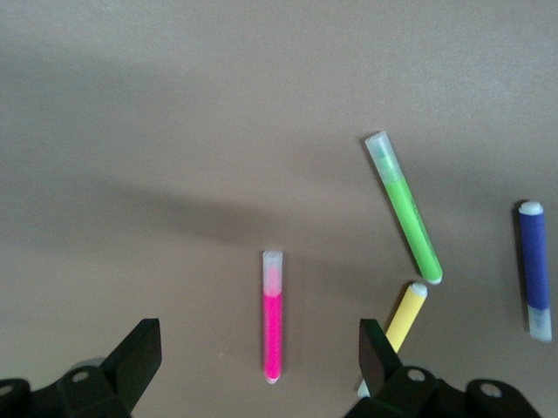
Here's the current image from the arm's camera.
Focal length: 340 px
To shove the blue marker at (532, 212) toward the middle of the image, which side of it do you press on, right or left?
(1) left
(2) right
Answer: 2
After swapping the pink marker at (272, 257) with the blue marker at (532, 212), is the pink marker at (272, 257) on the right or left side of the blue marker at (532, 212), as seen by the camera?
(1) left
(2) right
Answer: 2
